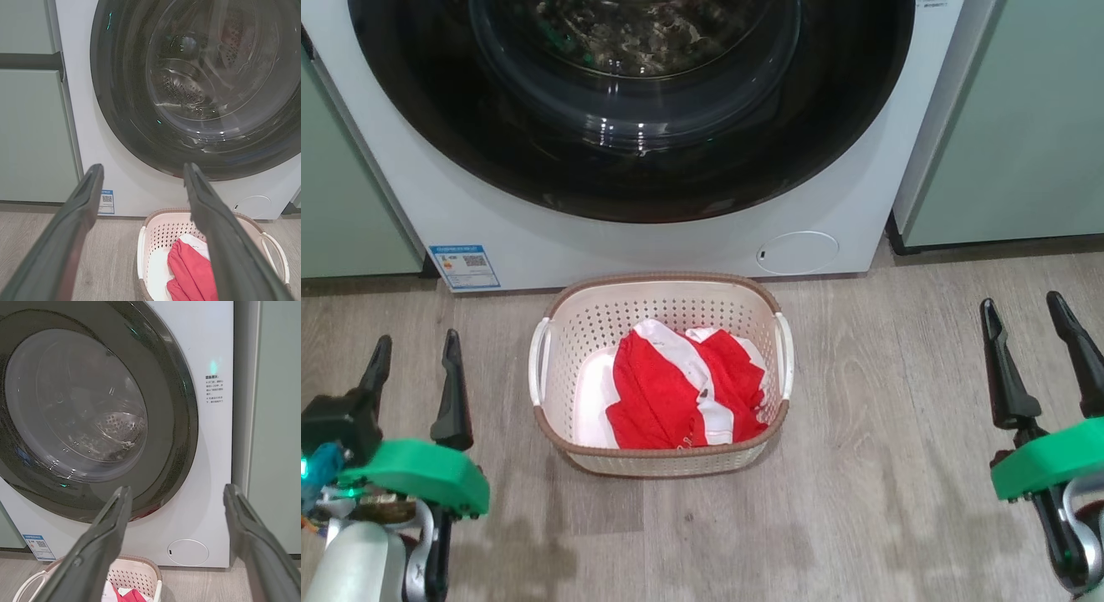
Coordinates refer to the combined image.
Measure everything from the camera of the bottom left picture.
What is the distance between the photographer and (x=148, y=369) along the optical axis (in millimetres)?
374

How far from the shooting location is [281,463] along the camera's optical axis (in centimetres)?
43.4

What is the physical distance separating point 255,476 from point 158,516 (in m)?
0.251

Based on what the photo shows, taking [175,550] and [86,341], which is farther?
[175,550]

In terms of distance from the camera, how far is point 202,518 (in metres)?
0.534

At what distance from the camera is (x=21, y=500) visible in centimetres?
62.6

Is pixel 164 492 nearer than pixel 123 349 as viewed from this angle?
No

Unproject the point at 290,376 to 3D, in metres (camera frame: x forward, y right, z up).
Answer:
(0.360, 0.238, 0.128)

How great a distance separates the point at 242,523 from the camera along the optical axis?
0.076 m

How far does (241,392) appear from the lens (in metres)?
0.404

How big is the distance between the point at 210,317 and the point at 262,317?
0.080m

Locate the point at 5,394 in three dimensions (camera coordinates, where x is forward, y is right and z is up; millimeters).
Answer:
(495, -296, 116)

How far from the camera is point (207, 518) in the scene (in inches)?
20.92

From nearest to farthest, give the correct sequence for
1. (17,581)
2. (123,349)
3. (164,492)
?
(123,349) < (164,492) < (17,581)

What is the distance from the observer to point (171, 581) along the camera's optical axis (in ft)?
2.066

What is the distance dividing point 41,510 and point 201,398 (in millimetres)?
510

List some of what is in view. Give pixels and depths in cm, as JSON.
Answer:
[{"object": "door", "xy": [74, 409], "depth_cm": 50.0}]

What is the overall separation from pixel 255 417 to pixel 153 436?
19.5cm
